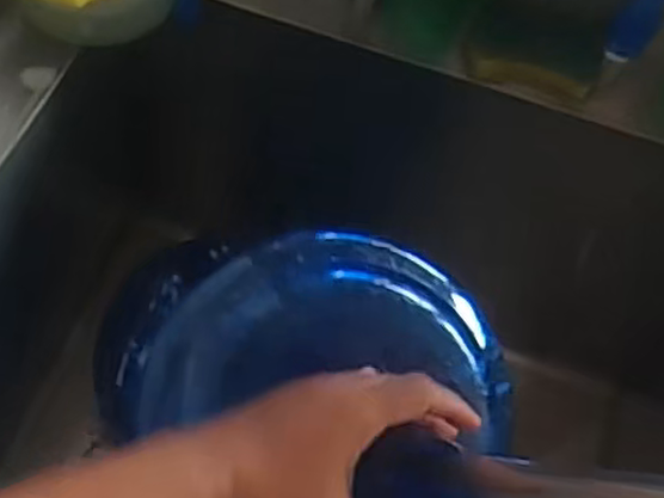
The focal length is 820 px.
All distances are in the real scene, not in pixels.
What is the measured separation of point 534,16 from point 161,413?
1.963ft

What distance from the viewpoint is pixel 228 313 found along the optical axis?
0.51 metres

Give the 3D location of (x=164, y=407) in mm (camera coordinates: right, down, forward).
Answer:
(-104, 98, 498)

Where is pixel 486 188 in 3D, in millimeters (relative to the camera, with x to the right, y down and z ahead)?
(173, -71, 988)

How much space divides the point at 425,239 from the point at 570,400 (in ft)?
0.80

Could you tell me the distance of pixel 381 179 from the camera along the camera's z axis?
3.214 ft

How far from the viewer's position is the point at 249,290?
20.18 inches

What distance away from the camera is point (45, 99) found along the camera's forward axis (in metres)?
0.61

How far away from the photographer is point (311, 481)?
0.40 meters

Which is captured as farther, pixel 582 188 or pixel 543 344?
pixel 543 344

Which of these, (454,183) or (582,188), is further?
(454,183)

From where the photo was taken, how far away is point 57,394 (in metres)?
0.90

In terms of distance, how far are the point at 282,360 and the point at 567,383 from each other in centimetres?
57.3

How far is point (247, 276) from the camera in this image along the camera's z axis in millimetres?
523

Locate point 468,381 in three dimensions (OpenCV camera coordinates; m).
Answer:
(0.084, 0.084, 0.547)

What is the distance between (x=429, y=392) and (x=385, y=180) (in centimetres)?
57.4

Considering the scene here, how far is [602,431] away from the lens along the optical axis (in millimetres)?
973

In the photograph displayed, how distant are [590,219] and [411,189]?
196 mm

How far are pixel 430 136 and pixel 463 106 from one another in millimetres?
49

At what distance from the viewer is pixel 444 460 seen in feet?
1.43
